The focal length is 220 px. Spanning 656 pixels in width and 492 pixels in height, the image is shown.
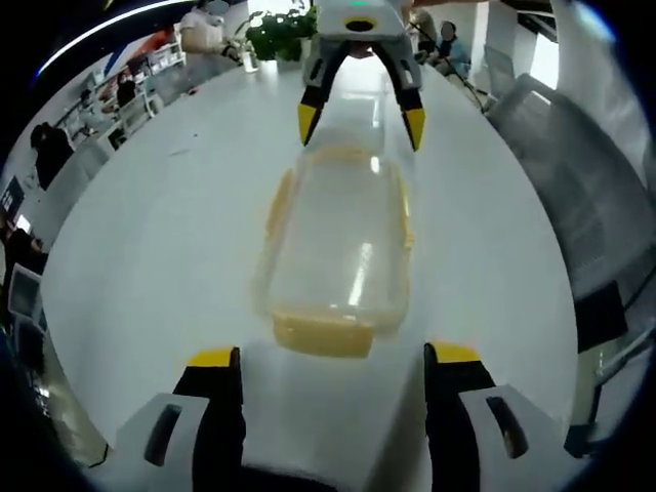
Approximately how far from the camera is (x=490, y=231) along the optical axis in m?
0.174

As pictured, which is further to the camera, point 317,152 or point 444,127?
point 444,127

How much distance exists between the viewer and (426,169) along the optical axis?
0.728 feet

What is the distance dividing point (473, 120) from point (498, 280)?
0.365 meters

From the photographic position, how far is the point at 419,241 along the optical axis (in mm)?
171

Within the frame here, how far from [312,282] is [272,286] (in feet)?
0.098

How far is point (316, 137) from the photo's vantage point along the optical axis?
264 mm

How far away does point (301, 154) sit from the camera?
24.3 centimetres

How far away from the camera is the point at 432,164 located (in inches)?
8.97

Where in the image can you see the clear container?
(339, 256)

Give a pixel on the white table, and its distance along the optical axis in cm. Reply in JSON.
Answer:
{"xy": [154, 256], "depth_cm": 17.3}

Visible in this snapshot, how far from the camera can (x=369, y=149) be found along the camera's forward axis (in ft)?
0.800

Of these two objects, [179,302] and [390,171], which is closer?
[179,302]

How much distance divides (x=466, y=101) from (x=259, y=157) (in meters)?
0.535

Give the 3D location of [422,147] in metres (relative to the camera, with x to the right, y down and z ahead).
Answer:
(0.118, -0.132, 0.249)

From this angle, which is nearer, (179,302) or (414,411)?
(414,411)

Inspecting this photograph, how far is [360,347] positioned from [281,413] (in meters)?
0.069

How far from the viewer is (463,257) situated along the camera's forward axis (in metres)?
0.160

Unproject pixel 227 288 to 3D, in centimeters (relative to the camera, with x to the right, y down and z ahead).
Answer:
(-8.3, 3.3, 15.4)
